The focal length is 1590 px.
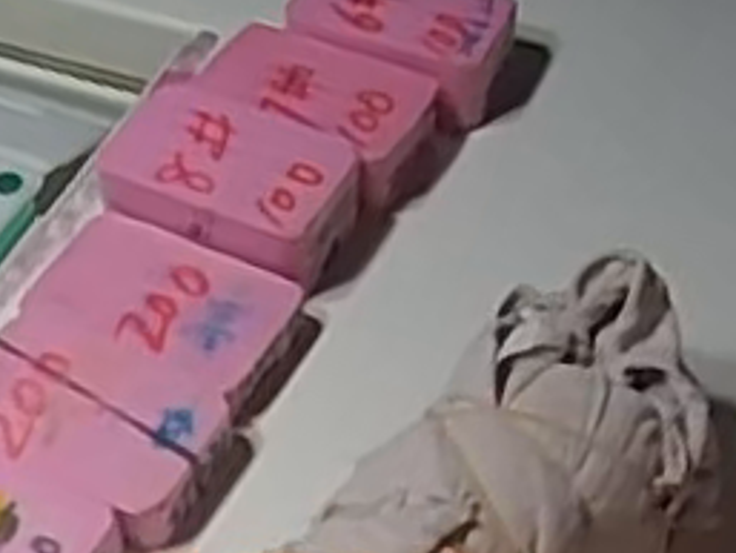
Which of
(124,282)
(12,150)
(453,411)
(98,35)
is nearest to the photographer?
(453,411)

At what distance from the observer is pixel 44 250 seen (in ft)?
1.579

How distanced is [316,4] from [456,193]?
0.080 metres

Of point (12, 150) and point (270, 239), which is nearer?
point (270, 239)

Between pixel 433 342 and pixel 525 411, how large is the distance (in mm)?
109

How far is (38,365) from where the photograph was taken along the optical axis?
0.418 metres

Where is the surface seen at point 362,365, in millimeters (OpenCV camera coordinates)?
(-2, 25, 459)

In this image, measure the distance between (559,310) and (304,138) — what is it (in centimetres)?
10.9

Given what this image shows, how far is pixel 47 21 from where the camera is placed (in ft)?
1.855

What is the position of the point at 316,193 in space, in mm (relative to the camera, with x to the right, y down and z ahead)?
(-15, -24, 455)

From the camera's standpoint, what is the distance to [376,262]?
475 millimetres

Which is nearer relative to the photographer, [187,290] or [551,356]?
[551,356]

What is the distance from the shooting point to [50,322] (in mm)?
430

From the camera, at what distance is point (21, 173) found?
487mm

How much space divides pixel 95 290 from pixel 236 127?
68mm

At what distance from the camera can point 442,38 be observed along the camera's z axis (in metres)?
0.508

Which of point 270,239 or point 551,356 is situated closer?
point 551,356

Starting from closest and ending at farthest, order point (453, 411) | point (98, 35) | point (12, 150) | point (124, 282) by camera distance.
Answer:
point (453, 411), point (124, 282), point (12, 150), point (98, 35)

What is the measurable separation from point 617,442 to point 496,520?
1.51 inches

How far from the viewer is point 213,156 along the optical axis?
463 millimetres

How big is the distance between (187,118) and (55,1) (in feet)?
0.403

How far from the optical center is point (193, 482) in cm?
40.1

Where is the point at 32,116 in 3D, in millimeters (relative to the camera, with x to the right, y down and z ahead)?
(-110, -53, 518)
